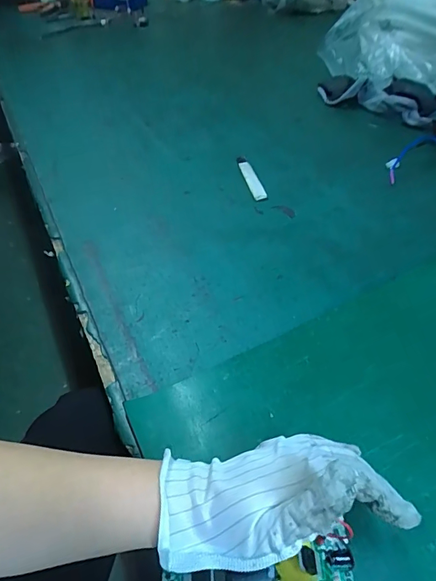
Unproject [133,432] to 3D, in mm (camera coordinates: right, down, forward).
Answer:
(-78, 132, 387)

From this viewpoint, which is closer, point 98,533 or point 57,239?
point 98,533

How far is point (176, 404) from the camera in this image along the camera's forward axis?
0.407 m

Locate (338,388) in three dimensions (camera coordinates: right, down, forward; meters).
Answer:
(0.120, 0.099, 0.420)

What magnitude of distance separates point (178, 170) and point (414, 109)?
18.68 inches

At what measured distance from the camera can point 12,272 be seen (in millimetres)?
1734

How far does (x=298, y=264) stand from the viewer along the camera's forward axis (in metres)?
0.550

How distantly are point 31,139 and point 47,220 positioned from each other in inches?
13.30

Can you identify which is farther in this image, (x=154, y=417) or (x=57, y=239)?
(x=57, y=239)

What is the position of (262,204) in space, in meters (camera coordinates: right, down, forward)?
(0.070, -0.134, 0.654)

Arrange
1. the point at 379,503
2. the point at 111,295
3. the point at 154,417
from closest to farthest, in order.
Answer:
the point at 379,503
the point at 154,417
the point at 111,295

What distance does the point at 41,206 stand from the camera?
2.194ft

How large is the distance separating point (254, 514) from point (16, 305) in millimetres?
1618

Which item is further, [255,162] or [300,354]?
[255,162]

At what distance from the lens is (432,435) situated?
0.381m

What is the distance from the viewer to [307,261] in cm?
55.7

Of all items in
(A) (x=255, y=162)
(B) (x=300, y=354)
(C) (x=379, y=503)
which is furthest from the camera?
(A) (x=255, y=162)

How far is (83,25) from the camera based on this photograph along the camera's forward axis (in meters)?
1.526

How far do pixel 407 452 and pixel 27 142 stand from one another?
854 mm

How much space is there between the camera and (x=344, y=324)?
1.562 ft

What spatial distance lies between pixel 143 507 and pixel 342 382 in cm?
24.7

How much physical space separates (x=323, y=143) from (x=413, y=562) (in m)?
0.685

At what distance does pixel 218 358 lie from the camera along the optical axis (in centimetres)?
44.7
